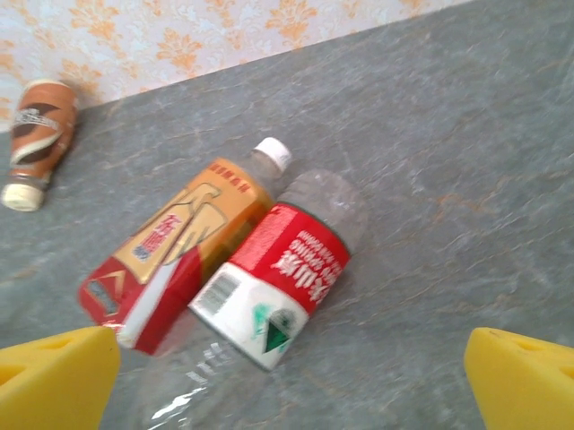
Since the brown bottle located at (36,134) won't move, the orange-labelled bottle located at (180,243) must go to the left in the image to meet it.
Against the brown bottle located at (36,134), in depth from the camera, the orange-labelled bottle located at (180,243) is closer.
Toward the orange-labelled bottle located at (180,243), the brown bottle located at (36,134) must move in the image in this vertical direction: down.
